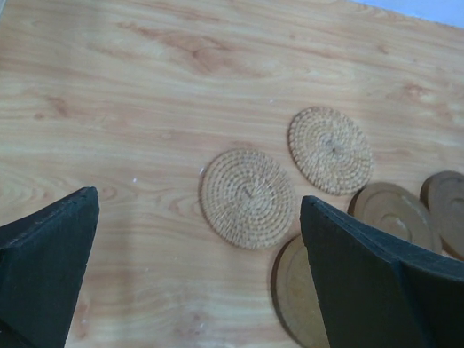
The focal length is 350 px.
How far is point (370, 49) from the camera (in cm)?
48.5
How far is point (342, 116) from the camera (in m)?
0.41
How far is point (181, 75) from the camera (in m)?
0.37
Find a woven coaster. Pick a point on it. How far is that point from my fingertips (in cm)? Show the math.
Where the fingertips would meet: at (198, 200), depth ≈ 14.9 cm
Woven coaster: at (246, 189), depth ≈ 33.8 cm
Ahead = object depth - fingertip depth = 33.8 - 14.9 = 18.9 cm
Right of the fingertips ≈ 4.6 cm
Down from the fingertips ≈ 1.3 cm
Straight-line distance = √(ahead² + right² + down²) = √(18.9² + 4.6² + 1.3²) = 19.5 cm
